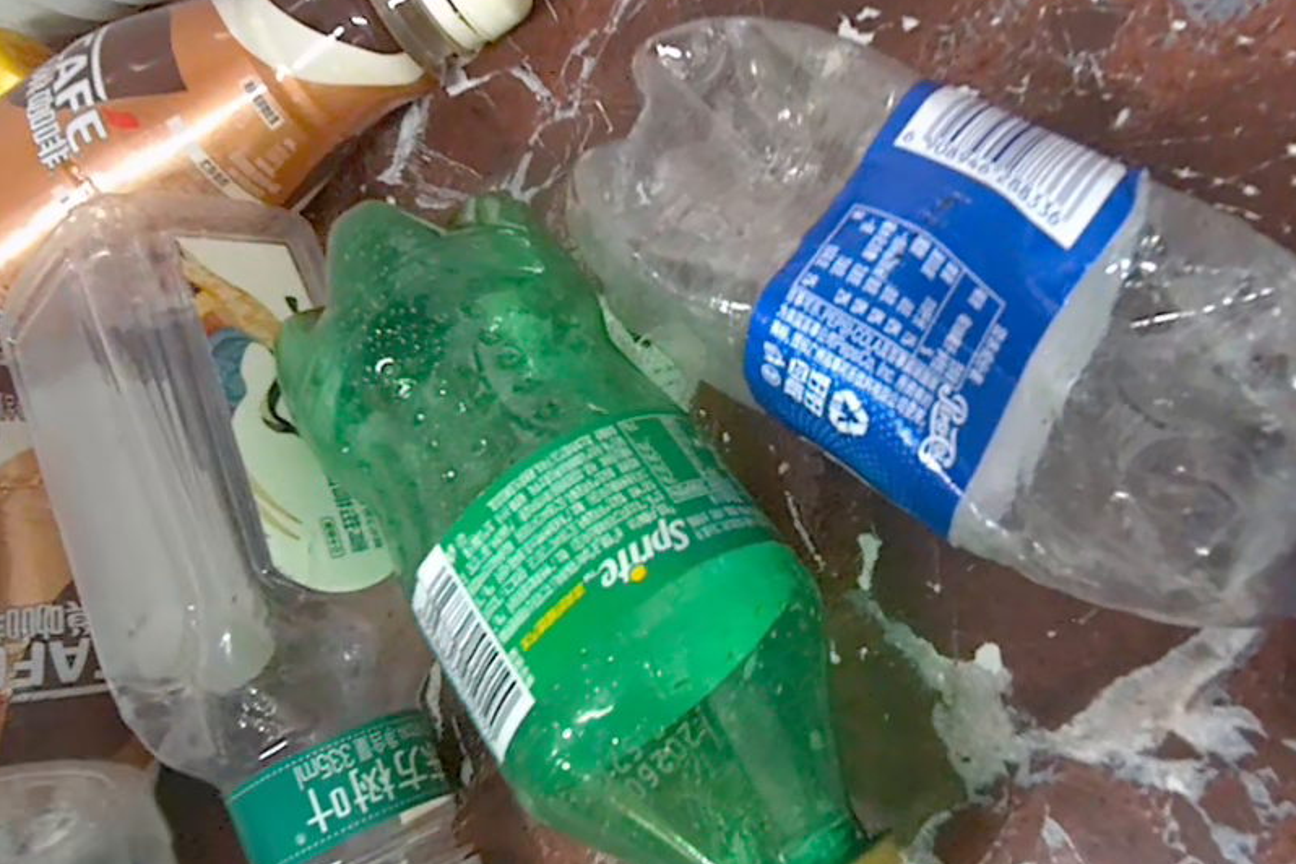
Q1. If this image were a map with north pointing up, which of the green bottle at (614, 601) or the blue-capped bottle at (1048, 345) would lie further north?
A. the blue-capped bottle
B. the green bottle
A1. A

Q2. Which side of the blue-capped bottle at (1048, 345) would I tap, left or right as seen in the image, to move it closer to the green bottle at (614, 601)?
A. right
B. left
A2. A

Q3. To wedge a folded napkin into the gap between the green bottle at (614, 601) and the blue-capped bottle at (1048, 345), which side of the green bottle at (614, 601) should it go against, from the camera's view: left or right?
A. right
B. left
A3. A

